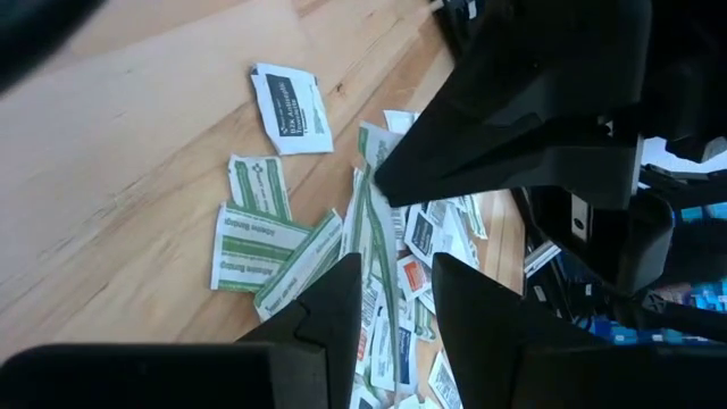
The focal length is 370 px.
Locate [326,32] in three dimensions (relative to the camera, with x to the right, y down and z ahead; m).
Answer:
(-0.029, -0.131, 0.273)

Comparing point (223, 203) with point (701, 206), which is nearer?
point (223, 203)

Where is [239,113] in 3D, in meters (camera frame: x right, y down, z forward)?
(-0.065, -0.049, 0.189)

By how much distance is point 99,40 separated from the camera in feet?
0.462

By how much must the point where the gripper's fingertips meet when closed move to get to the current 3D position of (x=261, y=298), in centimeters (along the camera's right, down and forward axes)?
(-5.9, 2.4, 6.5)

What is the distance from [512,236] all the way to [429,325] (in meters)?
0.339

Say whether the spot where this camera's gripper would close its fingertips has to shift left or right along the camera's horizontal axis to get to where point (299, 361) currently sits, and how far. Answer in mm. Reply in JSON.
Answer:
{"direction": "left", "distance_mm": 18}

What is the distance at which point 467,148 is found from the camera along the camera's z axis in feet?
0.365

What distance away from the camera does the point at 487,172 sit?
0.388ft

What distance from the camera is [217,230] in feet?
0.540

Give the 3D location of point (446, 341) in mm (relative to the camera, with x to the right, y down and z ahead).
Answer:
(21, 34, 93)

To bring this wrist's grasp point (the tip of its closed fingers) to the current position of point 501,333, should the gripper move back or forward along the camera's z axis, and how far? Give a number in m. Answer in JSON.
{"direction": "back", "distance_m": 0.045}

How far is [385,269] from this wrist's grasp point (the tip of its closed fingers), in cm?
15.8

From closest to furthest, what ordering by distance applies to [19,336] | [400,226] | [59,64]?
1. [19,336]
2. [59,64]
3. [400,226]

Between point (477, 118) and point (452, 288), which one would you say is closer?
point (452, 288)

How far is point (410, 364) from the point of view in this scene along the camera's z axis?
267 mm

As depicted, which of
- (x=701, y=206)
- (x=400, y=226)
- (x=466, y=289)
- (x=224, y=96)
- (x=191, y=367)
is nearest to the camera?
(x=191, y=367)

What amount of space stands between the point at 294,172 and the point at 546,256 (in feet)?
1.750

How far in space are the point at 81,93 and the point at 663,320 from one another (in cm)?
88.4

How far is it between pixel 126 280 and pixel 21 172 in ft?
0.153

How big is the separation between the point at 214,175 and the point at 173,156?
0.020 metres

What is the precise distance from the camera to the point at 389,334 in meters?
0.255

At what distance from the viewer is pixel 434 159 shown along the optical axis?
0.112m

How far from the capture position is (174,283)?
0.476 feet

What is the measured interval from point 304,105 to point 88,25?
0.374ft

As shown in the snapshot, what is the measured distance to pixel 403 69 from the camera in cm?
37.3
